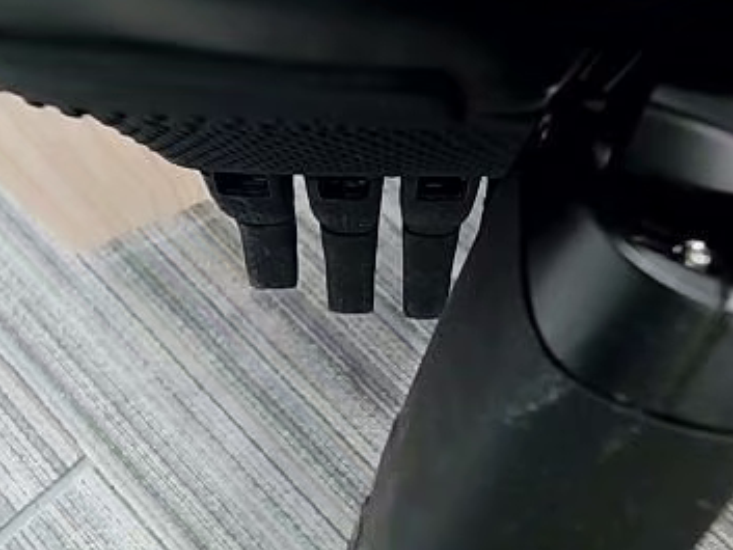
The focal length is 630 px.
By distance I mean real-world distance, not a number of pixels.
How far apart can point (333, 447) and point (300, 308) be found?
0.438ft

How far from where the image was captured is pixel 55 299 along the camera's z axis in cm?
61.7

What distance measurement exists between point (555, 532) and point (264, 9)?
58 millimetres

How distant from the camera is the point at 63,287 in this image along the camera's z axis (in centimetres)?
62.0

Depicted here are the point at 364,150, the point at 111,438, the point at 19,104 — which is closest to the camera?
the point at 364,150

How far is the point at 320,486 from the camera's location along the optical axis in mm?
553

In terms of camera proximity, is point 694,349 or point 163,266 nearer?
point 694,349

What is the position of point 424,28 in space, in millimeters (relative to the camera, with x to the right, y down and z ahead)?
(5, -20, 52)

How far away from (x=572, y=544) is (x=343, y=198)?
0.10 meters

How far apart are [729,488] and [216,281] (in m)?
0.58

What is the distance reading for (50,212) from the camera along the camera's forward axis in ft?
1.80

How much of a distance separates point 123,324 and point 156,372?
5.8cm

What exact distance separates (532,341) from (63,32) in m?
0.05

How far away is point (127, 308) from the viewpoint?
611mm

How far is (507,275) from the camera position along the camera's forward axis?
0.06 metres

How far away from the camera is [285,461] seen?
561 mm

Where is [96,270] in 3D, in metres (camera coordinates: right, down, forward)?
(-0.259, -0.004, 0.624)

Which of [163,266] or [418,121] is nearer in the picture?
[418,121]

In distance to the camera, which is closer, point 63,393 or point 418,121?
point 418,121

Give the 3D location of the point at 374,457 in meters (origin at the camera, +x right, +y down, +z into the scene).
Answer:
(0.008, 0.164, 0.559)

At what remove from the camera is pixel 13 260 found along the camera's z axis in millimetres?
630

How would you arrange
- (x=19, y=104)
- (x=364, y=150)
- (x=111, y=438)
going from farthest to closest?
(x=111, y=438)
(x=19, y=104)
(x=364, y=150)

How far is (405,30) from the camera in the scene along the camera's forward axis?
0.05 m
